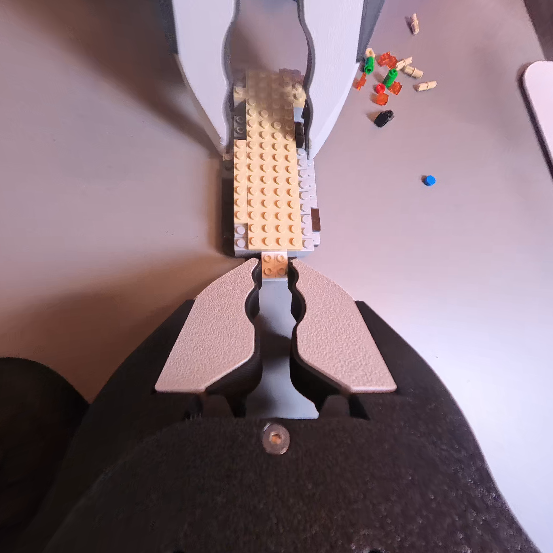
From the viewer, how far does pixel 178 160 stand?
0.160 meters

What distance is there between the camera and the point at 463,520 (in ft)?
0.129

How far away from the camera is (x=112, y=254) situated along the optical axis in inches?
5.60

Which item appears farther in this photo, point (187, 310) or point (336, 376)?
point (187, 310)

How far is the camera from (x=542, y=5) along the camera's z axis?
251mm

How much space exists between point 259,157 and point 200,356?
12.8cm

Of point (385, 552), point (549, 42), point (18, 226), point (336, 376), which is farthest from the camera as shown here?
point (549, 42)

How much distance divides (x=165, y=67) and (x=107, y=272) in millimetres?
156

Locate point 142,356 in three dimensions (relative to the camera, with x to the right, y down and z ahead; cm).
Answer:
(-4.2, 2.5, 7.2)

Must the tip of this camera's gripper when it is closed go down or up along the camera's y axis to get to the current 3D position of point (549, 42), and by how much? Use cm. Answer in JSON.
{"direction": "up", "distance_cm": 23.5}

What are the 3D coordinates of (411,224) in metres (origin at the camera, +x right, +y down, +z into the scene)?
(0.103, -0.040, 0.177)

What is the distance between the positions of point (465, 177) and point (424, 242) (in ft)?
0.241

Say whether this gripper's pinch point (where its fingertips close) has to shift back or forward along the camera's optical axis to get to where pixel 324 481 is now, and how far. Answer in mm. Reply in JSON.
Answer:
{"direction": "back", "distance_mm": 101}

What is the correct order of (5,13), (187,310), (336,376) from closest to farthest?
1. (336,376)
2. (187,310)
3. (5,13)

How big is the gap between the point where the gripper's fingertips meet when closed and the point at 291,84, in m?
0.127

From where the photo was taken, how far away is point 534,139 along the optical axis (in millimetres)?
212

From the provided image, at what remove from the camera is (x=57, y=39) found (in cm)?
16.3

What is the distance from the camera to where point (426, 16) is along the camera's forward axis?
221mm

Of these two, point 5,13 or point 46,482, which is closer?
point 46,482

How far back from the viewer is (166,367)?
0.225 ft

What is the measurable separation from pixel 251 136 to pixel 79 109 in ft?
0.391

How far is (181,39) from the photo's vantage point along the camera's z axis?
0.359 feet

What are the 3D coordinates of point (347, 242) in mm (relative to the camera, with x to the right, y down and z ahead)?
(51, -25, 167)

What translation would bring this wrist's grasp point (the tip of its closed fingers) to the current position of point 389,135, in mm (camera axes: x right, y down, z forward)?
(92, -107, 45)

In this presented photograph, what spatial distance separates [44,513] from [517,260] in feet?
0.919

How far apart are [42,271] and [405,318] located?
0.754 ft
